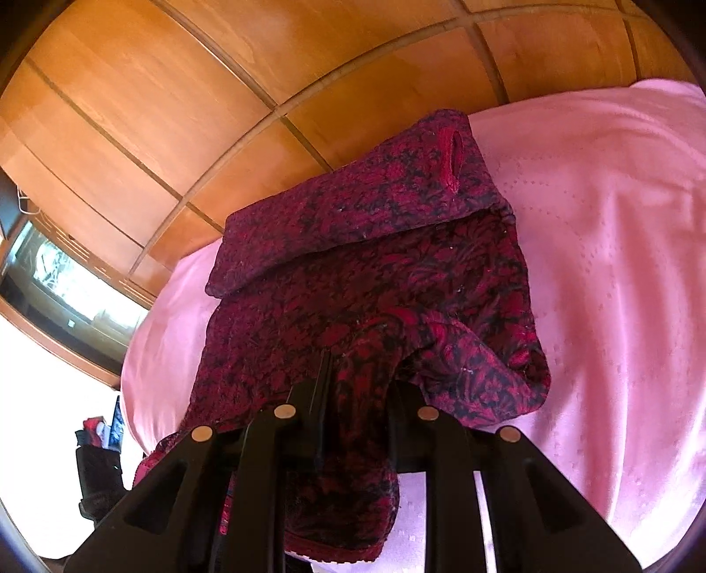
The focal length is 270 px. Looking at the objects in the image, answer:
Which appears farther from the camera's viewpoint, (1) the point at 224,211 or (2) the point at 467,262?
(1) the point at 224,211

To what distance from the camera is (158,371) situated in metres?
0.476

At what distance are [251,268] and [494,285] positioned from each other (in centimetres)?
27.5

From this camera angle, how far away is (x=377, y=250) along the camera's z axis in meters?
0.247

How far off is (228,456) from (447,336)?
0.299ft

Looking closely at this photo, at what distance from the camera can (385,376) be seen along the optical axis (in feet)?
0.312

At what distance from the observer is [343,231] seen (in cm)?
25.2

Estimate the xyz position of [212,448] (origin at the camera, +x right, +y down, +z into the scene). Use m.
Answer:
(-0.041, 0.043, 0.060)

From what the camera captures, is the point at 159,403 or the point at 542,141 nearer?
the point at 542,141

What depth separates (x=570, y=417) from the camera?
11.3 centimetres

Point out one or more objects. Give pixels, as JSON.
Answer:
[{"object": "pink sheet", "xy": [618, 273]}]

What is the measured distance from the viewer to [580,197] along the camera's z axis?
168 millimetres

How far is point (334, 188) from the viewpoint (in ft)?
0.926

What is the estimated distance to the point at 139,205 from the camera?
601mm

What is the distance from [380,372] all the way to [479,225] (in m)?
0.157

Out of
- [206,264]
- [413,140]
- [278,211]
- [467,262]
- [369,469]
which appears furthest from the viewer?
[206,264]

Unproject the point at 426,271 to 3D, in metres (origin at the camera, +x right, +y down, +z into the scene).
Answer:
(0.052, -0.018, 0.202)

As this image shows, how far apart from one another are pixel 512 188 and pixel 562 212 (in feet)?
0.192
